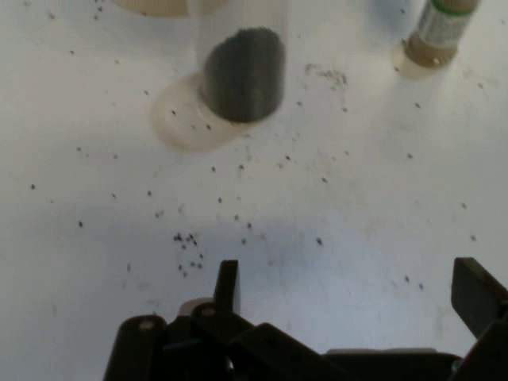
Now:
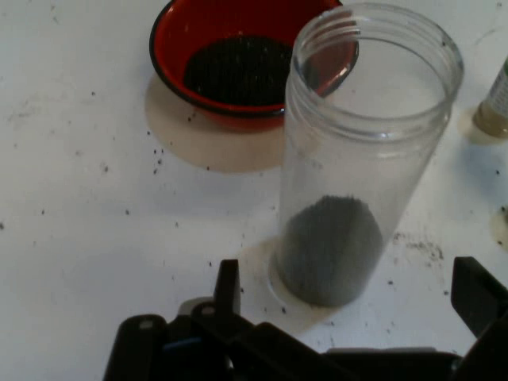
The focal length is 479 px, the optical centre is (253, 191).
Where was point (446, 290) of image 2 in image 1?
[345, 108]
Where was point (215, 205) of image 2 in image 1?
[151, 45]
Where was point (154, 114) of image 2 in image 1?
out of view
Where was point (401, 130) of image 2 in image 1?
out of view
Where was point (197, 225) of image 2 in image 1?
[134, 62]
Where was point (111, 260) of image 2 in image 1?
[59, 92]
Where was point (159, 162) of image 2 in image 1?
[100, 9]
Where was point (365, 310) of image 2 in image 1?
[276, 125]
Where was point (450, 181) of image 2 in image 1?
[360, 19]
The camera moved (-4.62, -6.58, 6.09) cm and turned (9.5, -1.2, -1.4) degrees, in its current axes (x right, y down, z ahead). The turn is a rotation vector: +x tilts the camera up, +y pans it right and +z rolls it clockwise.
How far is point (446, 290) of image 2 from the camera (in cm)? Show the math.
Same point in image 1: (345, 108)
Lens distortion: small
Without the rotation = (345, 108) rotated by (-9.5, 1.2, 1.4) degrees = (355, 190)
Shift in y = 190 − 290 = -100 px
Pixels from centre = 190 − 191 = -1 px
Depth = (focal length × move down − pixels from centre × move ahead) ÷ shift = (479 × (-6.58) − (-1) × 6.09) ÷ (-100) = (-3151.82 − (-6.09)) ÷ (-100) = -3145.73 ÷ (-100) = 31.5 cm
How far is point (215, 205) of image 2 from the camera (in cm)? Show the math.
Same point in image 1: (151, 45)
Lens distortion: small
Without the rotation = (151, 45) rotated by (-9.5, 1.2, 1.4) degrees = (167, 127)
Shift in y = 127 − 205 = -78 px
Pixels from centre = 127 − 191 = -64 px
Depth = (focal length × move down − pixels from centre × move ahead) ÷ shift = (479 × (-6.58) − (-64) × 6.09) ÷ (-78) = (-3151.82 − (-389.76)) ÷ (-78) = -2762.06 ÷ (-78) = 35.4 cm
